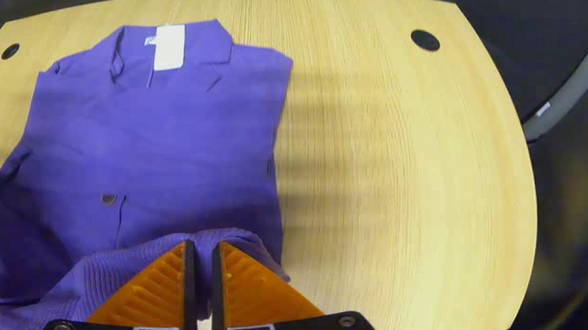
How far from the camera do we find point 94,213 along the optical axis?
0.273 metres

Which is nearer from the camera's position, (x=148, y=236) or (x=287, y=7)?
(x=148, y=236)

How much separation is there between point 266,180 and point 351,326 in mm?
244

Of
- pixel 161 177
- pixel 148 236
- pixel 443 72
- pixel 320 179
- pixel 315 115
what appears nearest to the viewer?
pixel 148 236

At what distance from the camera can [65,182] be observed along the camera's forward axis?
0.281m

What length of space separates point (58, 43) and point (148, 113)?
1.059 feet

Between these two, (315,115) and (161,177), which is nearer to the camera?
(161,177)

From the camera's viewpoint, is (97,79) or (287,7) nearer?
(97,79)

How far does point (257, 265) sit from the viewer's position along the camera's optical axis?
126 millimetres

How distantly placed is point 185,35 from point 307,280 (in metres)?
0.412

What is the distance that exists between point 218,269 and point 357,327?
0.066m

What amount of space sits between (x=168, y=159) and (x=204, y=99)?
0.338 ft

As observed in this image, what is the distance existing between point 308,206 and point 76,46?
49.4 cm

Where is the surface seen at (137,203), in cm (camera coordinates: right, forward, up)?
(-16.1, 28.7, -5.1)

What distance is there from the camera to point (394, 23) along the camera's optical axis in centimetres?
46.4

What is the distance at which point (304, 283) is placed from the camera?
282 millimetres

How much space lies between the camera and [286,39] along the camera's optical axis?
426mm

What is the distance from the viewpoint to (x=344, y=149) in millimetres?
353

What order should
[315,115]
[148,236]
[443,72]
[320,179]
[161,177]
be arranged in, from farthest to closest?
[443,72] → [315,115] → [320,179] → [161,177] → [148,236]

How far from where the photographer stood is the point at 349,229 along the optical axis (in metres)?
0.312

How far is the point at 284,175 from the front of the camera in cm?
33.2

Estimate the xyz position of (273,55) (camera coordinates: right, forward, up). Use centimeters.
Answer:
(-2.2, 39.8, 17.2)

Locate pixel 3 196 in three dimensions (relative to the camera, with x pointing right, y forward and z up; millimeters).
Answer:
(-362, 254, -67)
